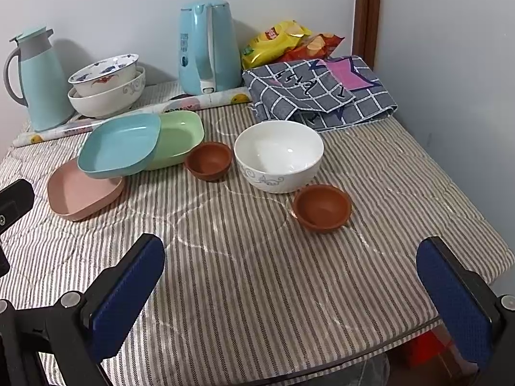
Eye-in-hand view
From this photo, how wide is the larger white bowl seen at column 278, row 155? Roughly is fine.
=> ~12cm
Looking at this photo, what's the depth of the teal thermos jug seen at column 45, row 87? Roughly is fine.
=> ~50cm
